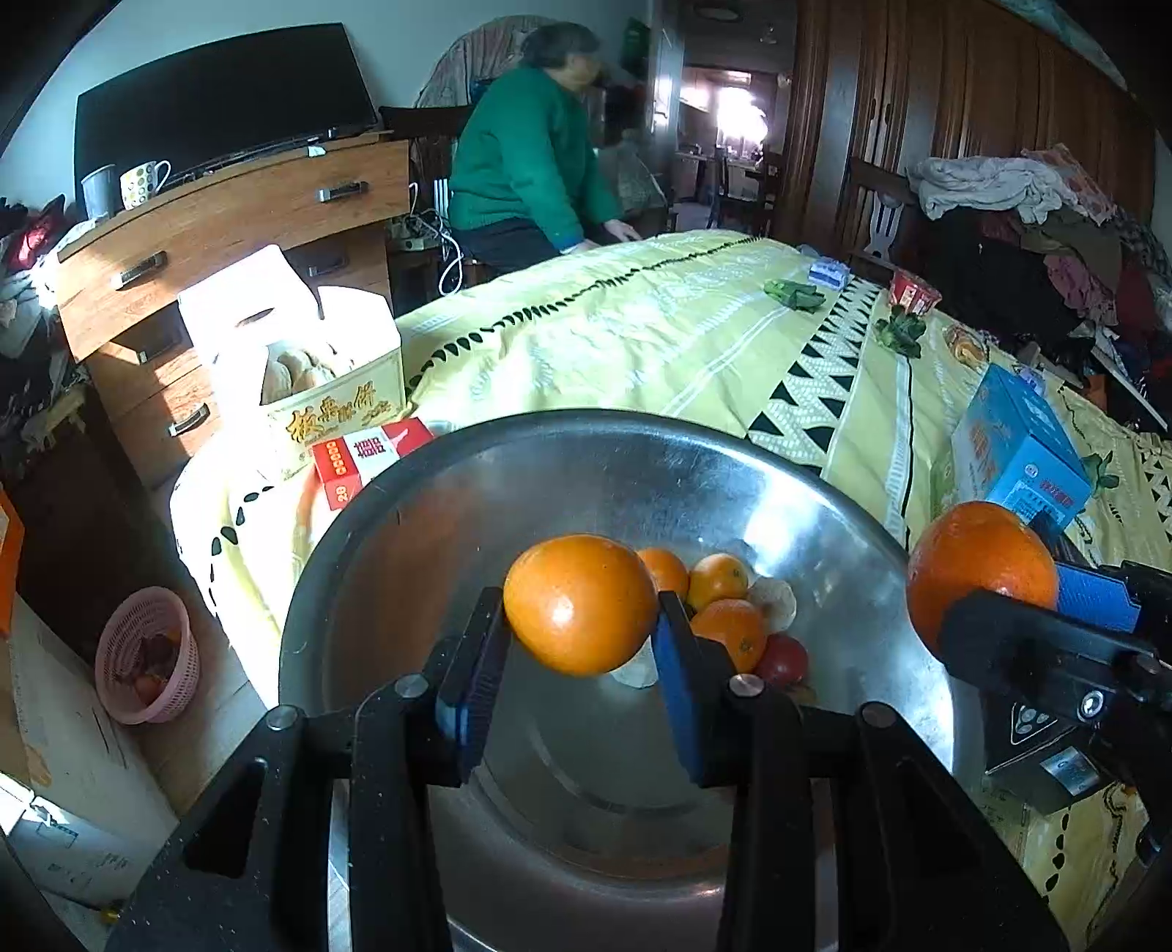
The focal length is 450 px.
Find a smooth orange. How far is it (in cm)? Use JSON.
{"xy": [581, 603], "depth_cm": 9.3}
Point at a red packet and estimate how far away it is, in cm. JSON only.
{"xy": [367, 458], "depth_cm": 26.8}
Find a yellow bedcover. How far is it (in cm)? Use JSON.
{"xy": [660, 330], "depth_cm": 52.4}
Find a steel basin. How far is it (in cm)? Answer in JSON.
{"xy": [411, 513], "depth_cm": 18.3}
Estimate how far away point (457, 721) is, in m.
0.067
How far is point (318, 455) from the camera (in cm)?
26.5
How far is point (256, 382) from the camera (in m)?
0.244
